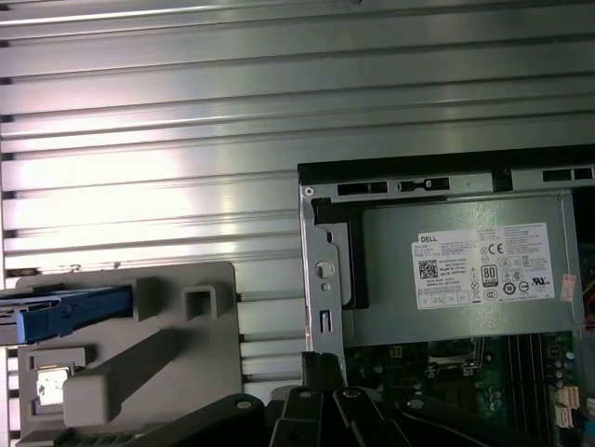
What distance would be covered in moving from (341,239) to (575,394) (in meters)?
0.300

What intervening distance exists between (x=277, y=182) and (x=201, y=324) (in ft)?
0.517

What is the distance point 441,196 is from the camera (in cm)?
19.8

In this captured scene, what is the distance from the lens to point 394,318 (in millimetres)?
204

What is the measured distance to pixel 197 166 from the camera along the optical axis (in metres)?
0.371

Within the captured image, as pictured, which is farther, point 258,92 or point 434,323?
point 258,92

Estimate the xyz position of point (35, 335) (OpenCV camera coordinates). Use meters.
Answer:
(-0.148, 0.061, 0.205)

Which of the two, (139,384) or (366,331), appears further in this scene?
(139,384)

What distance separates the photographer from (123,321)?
357 millimetres

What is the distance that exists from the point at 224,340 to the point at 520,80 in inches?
15.58

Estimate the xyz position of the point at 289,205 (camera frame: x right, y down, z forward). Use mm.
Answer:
(-8, -23, 367)

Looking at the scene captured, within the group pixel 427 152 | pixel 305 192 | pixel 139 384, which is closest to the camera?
pixel 305 192

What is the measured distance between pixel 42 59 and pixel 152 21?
0.398ft

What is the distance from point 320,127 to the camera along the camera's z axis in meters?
0.371

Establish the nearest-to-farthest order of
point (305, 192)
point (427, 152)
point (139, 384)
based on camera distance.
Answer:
point (305, 192) → point (139, 384) → point (427, 152)

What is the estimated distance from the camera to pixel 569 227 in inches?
8.07

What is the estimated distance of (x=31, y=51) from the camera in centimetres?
37.8

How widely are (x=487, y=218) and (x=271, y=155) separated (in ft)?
0.731

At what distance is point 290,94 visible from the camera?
37.3 cm

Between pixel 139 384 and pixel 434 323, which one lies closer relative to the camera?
pixel 434 323

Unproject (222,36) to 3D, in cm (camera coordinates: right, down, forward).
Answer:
(-7.7, -19.7, 37.7)

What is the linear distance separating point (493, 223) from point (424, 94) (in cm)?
21.4

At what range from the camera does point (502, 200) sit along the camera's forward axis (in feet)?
0.674
